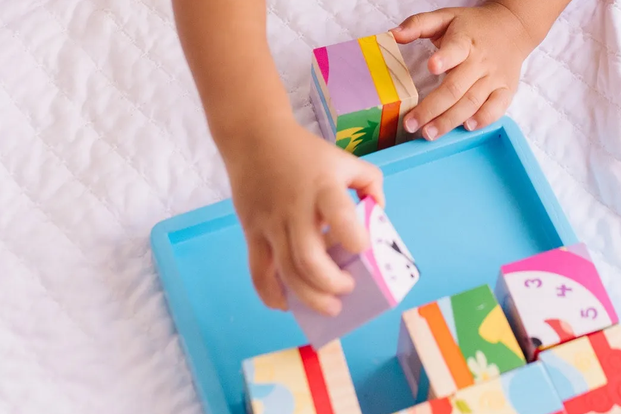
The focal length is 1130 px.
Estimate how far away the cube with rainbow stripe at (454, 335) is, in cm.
64.6
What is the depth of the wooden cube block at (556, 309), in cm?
66.7
